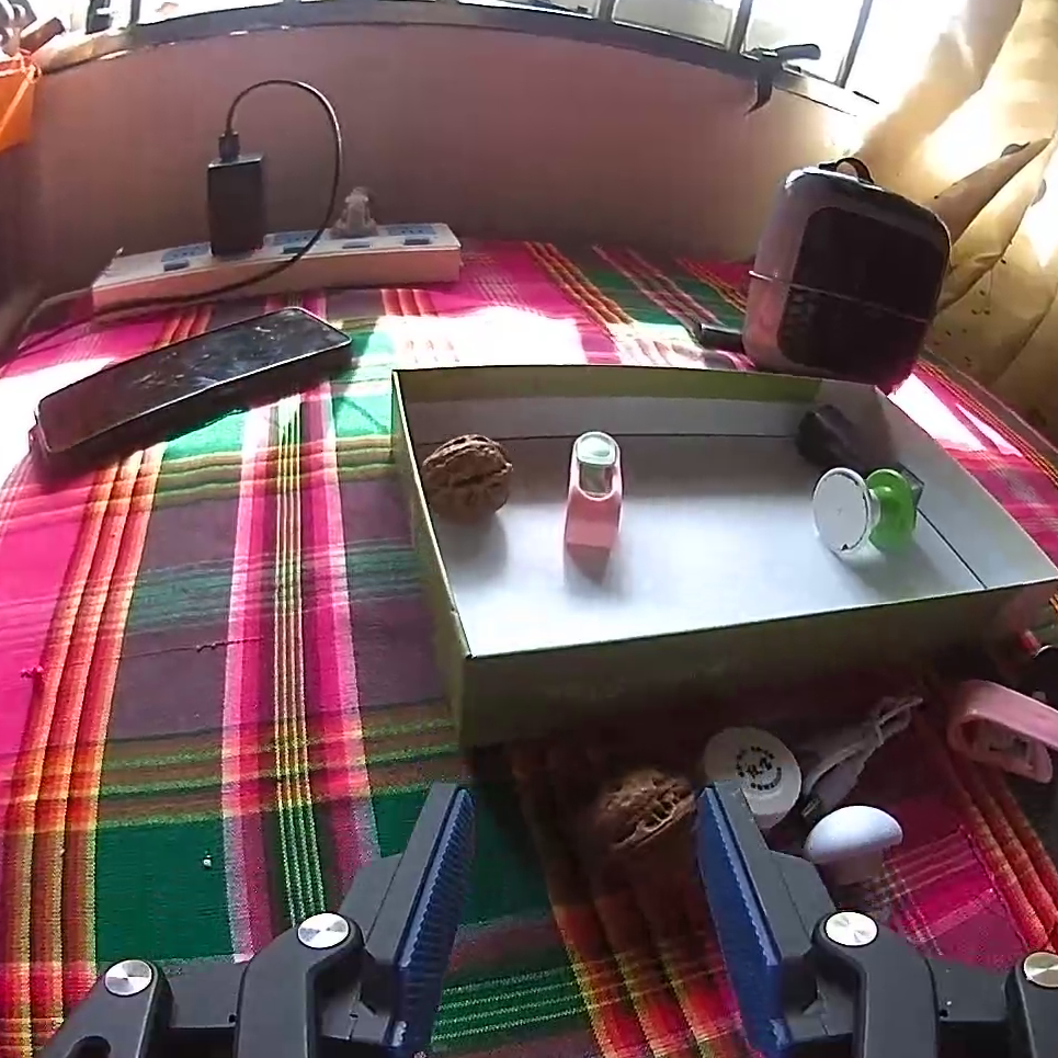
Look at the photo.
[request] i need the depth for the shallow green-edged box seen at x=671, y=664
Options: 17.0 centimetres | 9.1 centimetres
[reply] 17.0 centimetres
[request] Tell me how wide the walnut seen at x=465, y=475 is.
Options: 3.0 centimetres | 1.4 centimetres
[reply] 3.0 centimetres
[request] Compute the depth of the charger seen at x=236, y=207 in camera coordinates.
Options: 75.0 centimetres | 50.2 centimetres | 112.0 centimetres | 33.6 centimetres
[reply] 33.6 centimetres
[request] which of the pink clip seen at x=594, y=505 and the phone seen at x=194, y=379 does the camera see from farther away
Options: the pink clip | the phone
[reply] the phone
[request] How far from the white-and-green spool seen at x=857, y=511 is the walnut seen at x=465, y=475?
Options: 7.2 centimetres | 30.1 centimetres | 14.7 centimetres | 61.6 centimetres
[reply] 14.7 centimetres
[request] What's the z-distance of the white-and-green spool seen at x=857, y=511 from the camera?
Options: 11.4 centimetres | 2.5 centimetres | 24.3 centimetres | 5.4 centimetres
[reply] 24.3 centimetres
